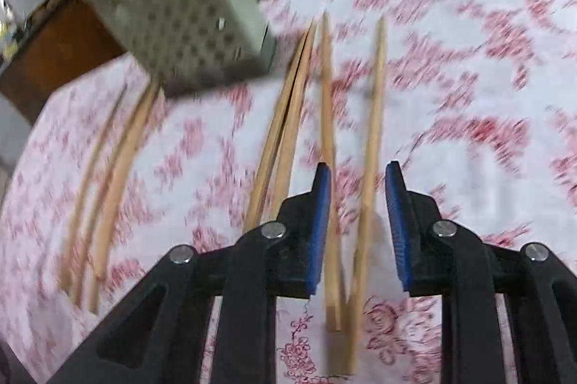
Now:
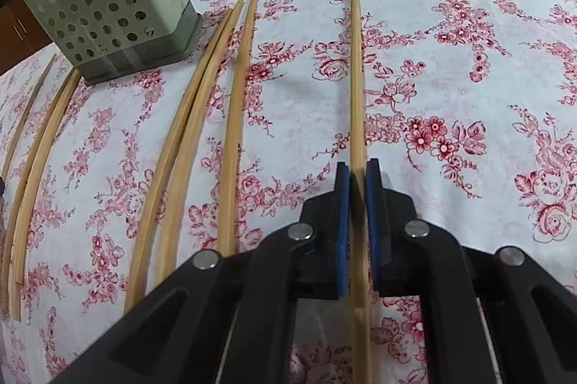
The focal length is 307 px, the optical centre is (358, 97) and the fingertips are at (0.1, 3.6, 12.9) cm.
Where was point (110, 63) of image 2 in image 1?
[194, 80]
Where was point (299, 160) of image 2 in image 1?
[384, 156]
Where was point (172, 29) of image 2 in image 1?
[258, 49]
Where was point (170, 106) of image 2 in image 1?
[263, 115]
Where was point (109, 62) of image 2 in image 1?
[194, 78]
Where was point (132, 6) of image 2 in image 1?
[220, 29]
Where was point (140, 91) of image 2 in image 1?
[229, 103]
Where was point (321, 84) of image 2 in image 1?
[395, 94]
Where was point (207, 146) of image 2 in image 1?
[304, 148]
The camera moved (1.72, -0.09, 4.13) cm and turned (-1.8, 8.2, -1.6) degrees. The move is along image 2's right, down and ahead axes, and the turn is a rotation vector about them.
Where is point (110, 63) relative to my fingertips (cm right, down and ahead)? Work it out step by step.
Match in image 1: (194, 80)
Lens distortion: too large to triangulate
Depth by eye ≈ 18.9 cm
Right of the camera ≈ -20.3 cm
Down from the camera ≈ -2.8 cm
From the fingertips = (right, down, depth) - fingertips = (-20.3, -2.8, 18.9) - (0.1, 3.6, 12.9) = (-20.4, -6.4, 6.0) cm
Between the fingers? no
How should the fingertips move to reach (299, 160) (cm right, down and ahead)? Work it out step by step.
Match in image 1: (384, 156)
Lens distortion: too large to triangulate
Depth by eye ≈ 14.0 cm
Right of the camera = (x - centre x) * depth / focal length = (299 - 358) * 14.0 / 307 = -2.7 cm
Down from the camera = (y - centre y) * depth / focal length = (160 - 97) * 14.0 / 307 = 2.9 cm
From the fingertips = (right, down, depth) - fingertips = (-2.7, 2.9, 14.0) - (0.1, 3.6, 12.9) = (-2.8, -0.7, 1.1) cm
Between the fingers? maybe
